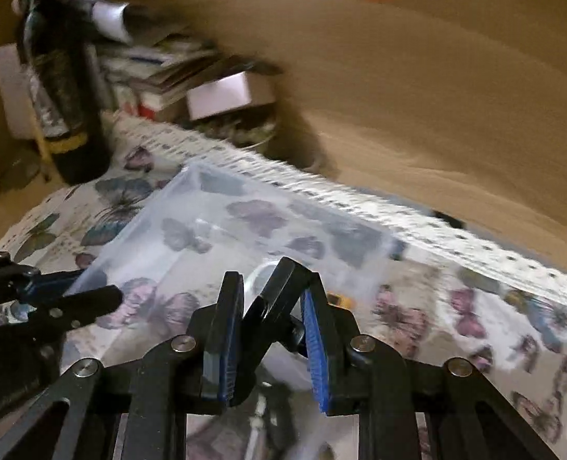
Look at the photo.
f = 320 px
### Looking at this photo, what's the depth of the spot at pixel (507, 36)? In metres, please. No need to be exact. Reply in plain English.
Seen from the camera, the spot at pixel (507, 36) lies at a depth of 0.20 metres.

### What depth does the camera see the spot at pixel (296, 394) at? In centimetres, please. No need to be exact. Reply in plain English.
In this image, the depth of the spot at pixel (296, 394) is roughly 19 centimetres.

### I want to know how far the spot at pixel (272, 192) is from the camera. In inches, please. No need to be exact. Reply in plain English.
From the lens, the spot at pixel (272, 192) is about 12 inches away.

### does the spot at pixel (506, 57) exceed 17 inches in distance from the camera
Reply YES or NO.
NO

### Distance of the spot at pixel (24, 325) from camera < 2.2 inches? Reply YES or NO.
NO

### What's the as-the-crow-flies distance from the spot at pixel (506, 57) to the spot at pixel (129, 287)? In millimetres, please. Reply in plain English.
Between the spot at pixel (506, 57) and the spot at pixel (129, 287), the distance is 395 millimetres.

